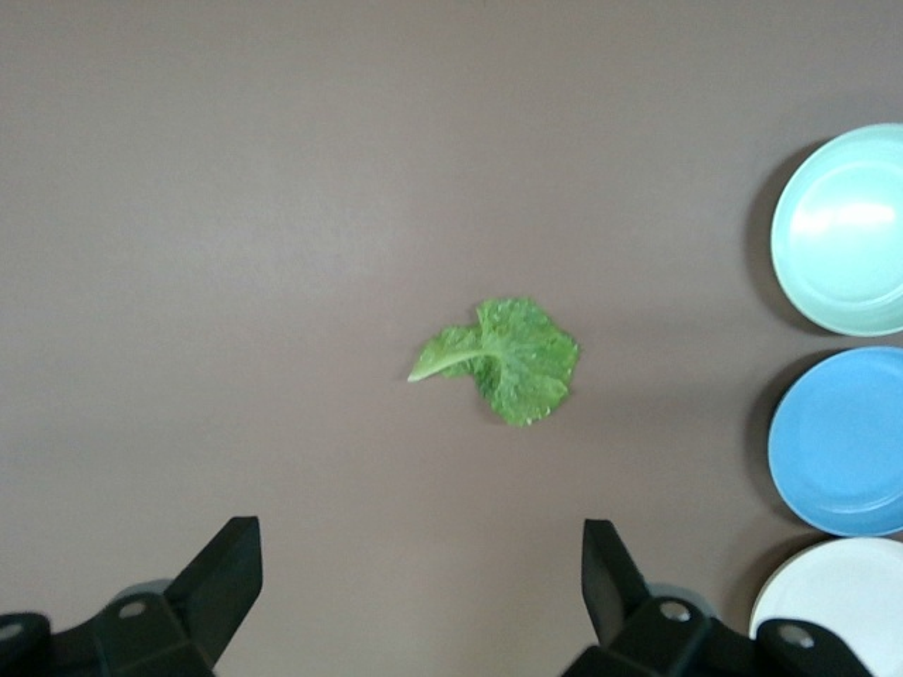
the move, not forward, that aims the claw at the leaf? (Unit: millimetres) Right by 73 mm and up by 13 mm
how far forward along the approach axis is the leaf relative to the finger tips
(Unit: millimetres) ~393 mm
